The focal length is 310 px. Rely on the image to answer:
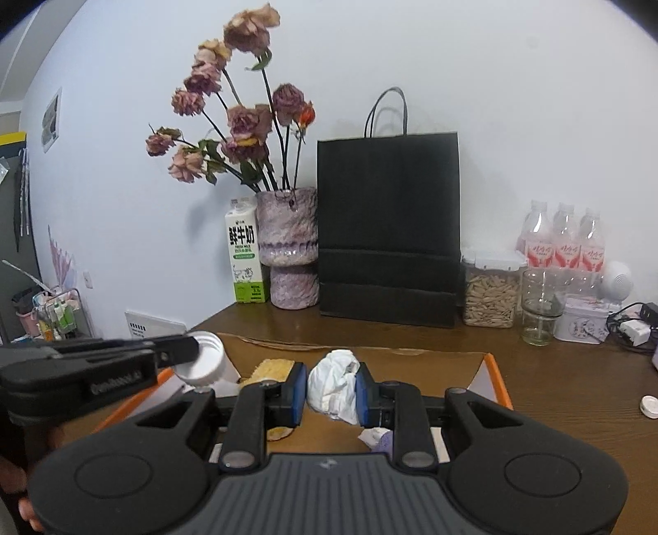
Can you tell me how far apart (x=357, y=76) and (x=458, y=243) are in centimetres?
40.3

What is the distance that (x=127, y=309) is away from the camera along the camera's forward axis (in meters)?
1.115

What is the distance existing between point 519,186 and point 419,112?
0.786ft

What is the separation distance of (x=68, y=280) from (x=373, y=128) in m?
1.837

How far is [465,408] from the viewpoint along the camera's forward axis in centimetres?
7.7

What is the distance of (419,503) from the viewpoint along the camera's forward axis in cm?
4.3

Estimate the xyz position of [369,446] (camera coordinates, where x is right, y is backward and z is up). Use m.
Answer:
(0.037, -0.262, -0.140)

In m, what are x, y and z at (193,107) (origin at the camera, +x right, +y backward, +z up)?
(-0.262, -0.463, 0.365)

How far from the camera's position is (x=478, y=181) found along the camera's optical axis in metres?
0.505

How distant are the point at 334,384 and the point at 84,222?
1.567m

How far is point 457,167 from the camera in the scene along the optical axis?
16.17 inches

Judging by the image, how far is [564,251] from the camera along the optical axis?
43.8 centimetres

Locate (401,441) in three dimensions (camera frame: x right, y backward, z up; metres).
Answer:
(0.017, -0.064, -0.033)

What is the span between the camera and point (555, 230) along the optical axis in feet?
1.462

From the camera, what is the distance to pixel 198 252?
83.4 cm

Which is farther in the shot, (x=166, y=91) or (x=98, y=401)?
(x=166, y=91)

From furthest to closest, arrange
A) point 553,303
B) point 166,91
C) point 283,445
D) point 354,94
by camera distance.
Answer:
point 166,91, point 354,94, point 553,303, point 283,445

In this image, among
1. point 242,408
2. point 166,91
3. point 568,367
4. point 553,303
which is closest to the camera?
point 242,408

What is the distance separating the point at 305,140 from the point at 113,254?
968 mm

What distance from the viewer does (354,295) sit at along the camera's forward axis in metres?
0.556

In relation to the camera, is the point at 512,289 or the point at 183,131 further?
the point at 183,131

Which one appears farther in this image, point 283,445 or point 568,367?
point 568,367

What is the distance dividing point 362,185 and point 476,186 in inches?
8.97
